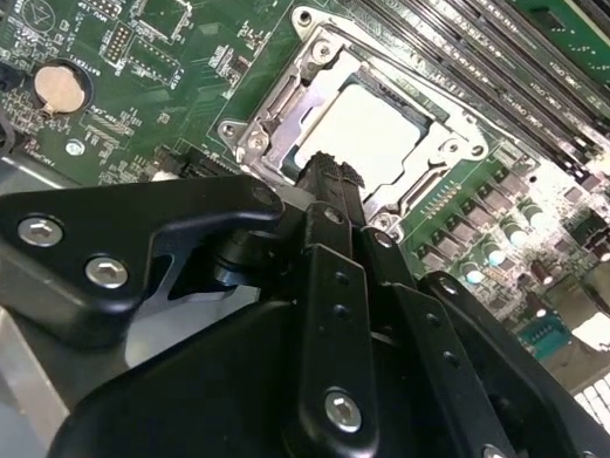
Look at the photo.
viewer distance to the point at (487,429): 72 millimetres.
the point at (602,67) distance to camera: 167 millimetres.
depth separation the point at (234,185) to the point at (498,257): 118 millimetres.
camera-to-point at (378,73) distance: 183 millimetres.
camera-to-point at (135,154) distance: 205 millimetres.
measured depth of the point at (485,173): 211 millimetres.
